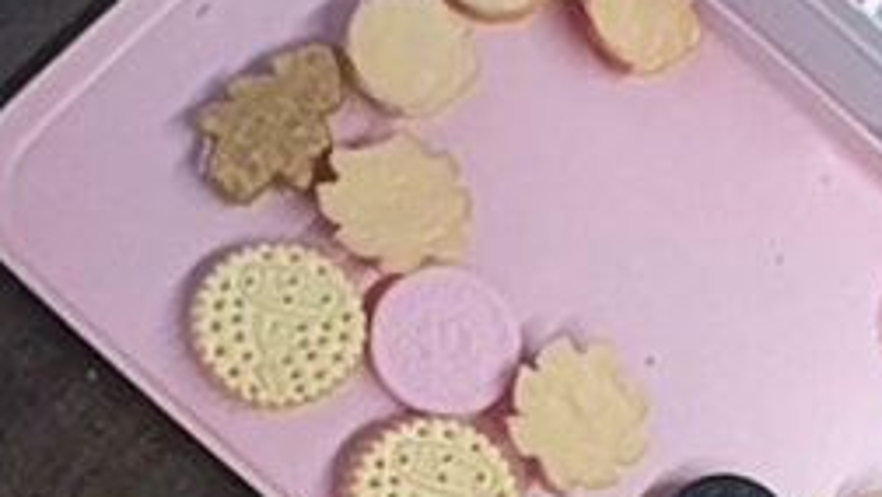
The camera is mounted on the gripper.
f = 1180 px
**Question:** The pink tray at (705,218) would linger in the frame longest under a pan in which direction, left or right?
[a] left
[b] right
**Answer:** [b] right

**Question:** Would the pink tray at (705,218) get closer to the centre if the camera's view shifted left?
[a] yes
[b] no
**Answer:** [b] no

